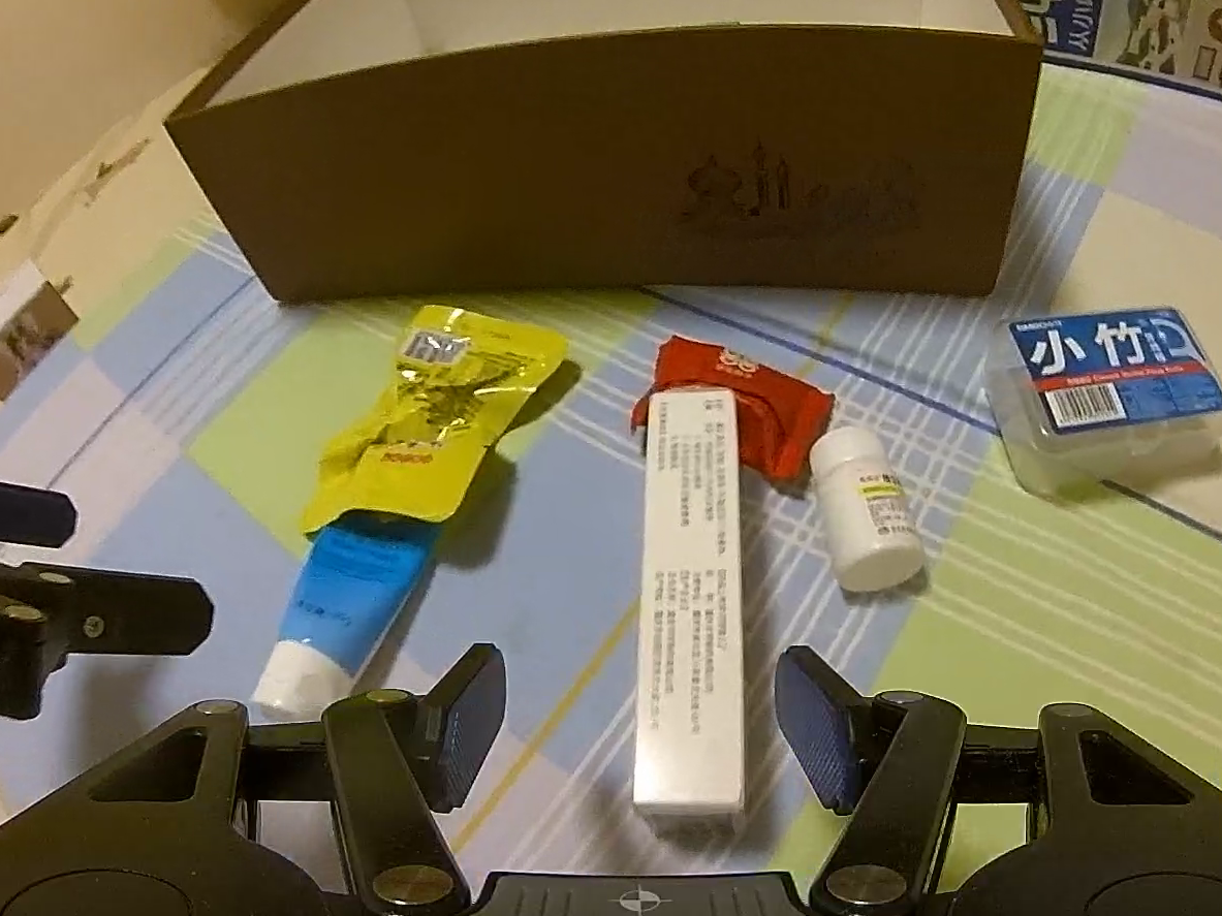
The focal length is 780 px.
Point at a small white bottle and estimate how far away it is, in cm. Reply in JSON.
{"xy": [867, 515], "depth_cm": 22.0}
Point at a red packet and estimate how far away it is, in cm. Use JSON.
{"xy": [744, 404], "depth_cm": 25.6}
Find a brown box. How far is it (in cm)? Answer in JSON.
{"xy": [621, 166], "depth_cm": 26.7}
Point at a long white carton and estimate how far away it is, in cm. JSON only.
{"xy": [693, 589], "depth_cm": 20.2}
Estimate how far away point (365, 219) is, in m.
0.30
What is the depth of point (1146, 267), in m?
0.29
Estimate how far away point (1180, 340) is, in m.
0.23
